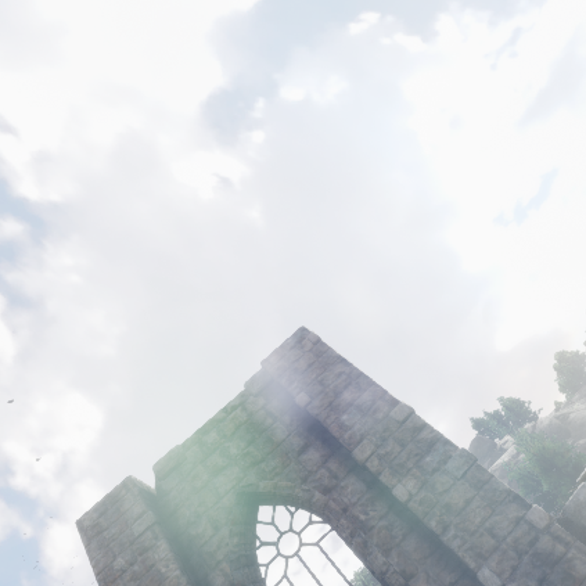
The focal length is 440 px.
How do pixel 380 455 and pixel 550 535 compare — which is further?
pixel 380 455

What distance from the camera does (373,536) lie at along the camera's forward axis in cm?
671

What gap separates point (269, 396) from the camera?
366 inches

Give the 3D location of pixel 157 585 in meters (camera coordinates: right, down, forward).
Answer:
(-2.24, 4.90, 7.06)

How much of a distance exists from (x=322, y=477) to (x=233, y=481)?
1768 millimetres

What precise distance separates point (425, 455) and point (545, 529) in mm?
1980

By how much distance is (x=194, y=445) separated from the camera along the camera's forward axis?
30.0 ft

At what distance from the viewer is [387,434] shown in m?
7.51

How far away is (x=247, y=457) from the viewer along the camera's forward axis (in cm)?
847

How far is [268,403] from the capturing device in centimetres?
920

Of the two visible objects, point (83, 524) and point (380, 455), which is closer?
point (380, 455)

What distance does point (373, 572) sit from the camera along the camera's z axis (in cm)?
660

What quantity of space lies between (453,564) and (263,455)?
386 centimetres

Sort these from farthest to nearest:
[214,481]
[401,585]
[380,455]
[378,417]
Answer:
[214,481]
[378,417]
[380,455]
[401,585]

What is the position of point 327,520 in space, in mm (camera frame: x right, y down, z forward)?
(618, 4064, 7413)

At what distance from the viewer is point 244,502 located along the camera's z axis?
7932 mm

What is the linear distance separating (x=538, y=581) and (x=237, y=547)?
476 cm

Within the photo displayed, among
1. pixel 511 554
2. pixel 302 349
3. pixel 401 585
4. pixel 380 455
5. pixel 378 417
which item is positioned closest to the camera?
pixel 511 554

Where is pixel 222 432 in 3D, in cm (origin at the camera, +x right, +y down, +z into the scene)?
(-145, 299, 909)

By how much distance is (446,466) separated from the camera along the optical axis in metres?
6.75

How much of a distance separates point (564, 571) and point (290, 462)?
4642mm

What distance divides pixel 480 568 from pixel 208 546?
456cm

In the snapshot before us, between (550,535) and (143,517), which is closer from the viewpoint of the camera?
(550,535)
